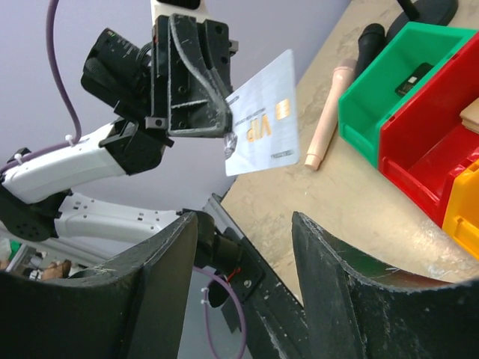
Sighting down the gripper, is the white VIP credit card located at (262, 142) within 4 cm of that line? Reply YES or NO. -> YES
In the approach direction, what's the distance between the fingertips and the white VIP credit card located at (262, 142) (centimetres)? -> 3.8 cm
